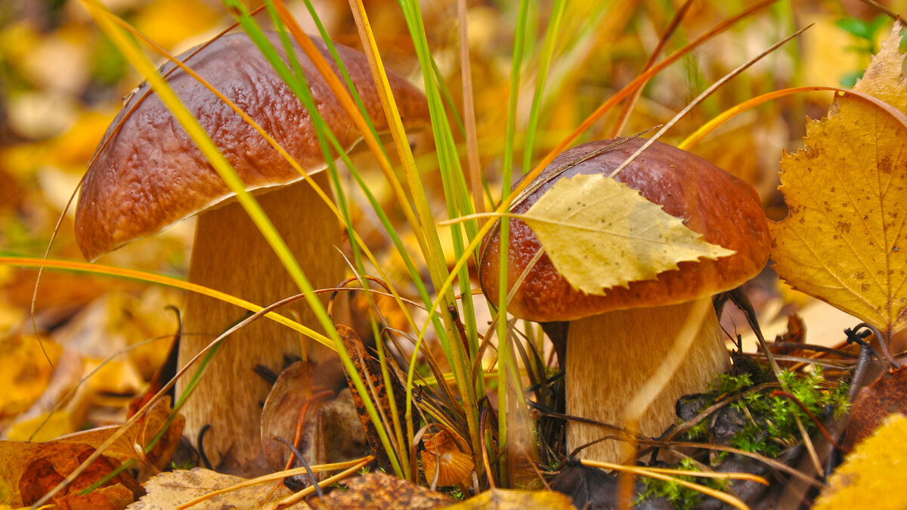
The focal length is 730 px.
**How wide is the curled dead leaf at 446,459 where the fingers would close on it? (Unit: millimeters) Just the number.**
11

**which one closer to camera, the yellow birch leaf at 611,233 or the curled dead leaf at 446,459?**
yellow birch leaf

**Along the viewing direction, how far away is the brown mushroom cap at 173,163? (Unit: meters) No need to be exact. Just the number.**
0.17

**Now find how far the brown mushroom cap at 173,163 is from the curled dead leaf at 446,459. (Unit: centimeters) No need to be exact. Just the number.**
9

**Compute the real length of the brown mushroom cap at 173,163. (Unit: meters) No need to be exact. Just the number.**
0.08

